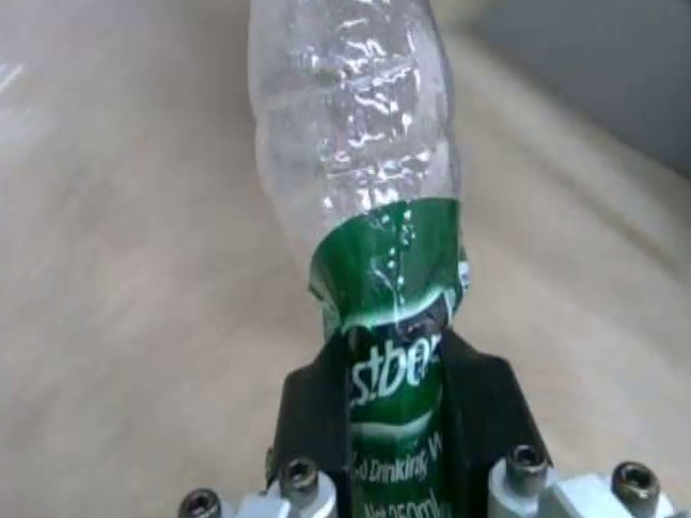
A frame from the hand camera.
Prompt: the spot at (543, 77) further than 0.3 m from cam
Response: Yep

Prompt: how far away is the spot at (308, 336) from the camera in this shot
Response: The picture puts the spot at (308, 336) at a depth of 0.381 m.

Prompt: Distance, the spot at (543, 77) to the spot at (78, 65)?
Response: Between the spot at (543, 77) and the spot at (78, 65), the distance is 0.666 m.

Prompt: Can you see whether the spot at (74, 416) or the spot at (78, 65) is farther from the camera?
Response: Comparing the spot at (74, 416) with the spot at (78, 65), the object at greater depth is the spot at (78, 65).

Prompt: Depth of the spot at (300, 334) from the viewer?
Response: Along the camera's viewing axis, the spot at (300, 334) is 0.380 m out.

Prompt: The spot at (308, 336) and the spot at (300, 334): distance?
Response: As the crow flies, the spot at (308, 336) to the spot at (300, 334) is 0.006 m.

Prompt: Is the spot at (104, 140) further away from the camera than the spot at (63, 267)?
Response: Yep

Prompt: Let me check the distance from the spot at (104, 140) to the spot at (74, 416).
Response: A straight line from the spot at (104, 140) to the spot at (74, 416) would be 0.175 m long.

